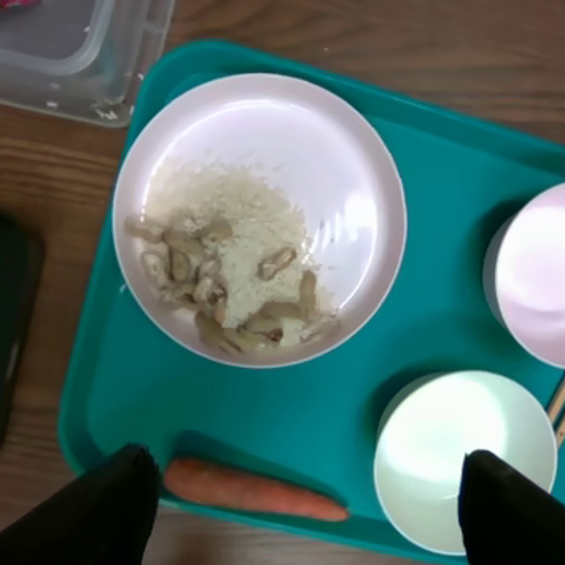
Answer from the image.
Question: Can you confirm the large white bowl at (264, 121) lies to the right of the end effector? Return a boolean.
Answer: false

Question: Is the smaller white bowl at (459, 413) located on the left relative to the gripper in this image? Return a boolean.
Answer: false

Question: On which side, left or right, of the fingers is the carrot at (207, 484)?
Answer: left

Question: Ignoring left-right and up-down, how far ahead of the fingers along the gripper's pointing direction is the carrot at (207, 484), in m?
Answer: 0.169 m

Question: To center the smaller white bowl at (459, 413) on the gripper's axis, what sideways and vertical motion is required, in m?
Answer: right by 0.104 m, down by 0.164 m

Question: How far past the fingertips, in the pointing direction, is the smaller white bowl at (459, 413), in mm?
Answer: 214 mm

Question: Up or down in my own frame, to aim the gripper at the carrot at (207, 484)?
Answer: down

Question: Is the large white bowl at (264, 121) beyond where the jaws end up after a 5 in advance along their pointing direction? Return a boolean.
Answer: true

